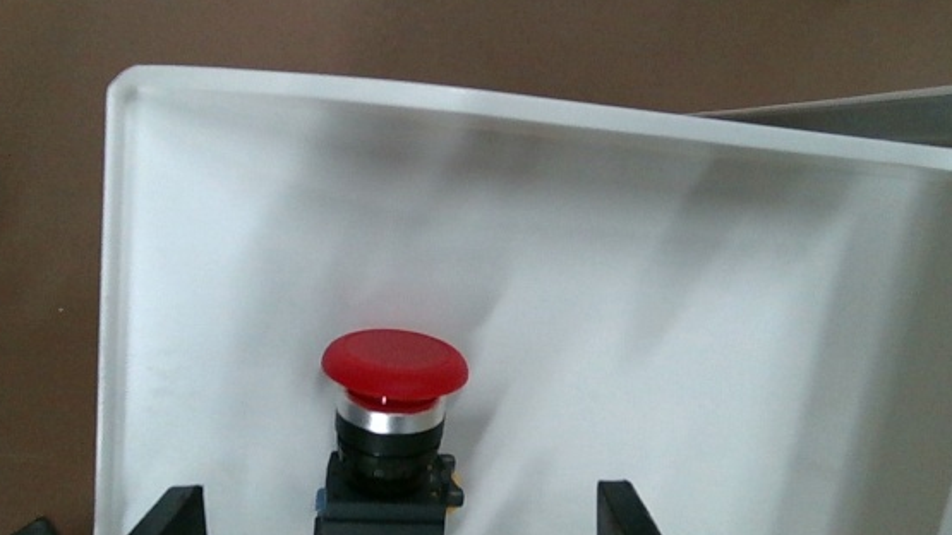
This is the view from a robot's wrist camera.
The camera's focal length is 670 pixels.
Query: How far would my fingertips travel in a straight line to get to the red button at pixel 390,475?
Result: It measures 20 millimetres.
